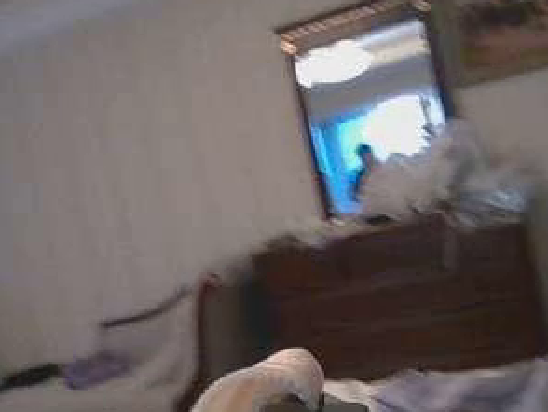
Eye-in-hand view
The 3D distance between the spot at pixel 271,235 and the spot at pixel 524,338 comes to 139.0 centimeters.
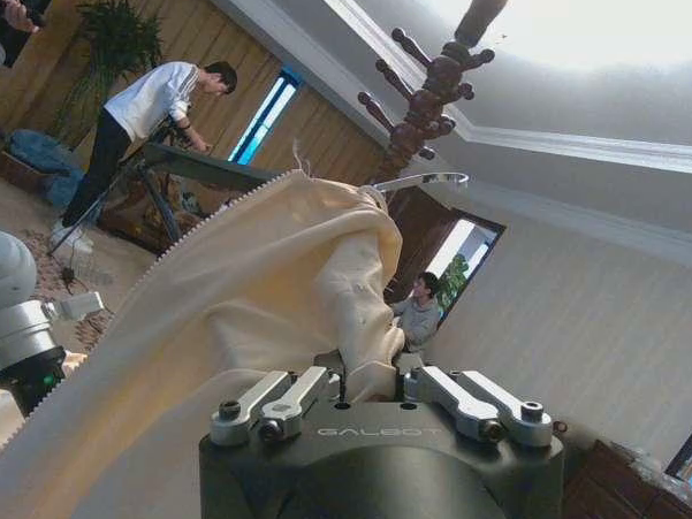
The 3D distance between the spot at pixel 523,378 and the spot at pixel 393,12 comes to 315.9 centimeters.
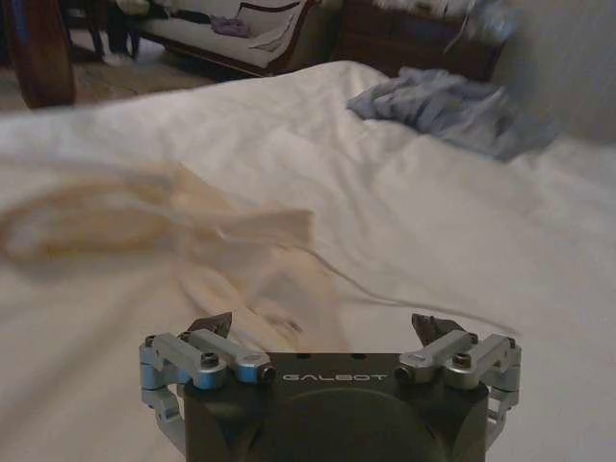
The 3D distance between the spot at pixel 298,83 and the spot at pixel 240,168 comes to 66.6 centimeters.
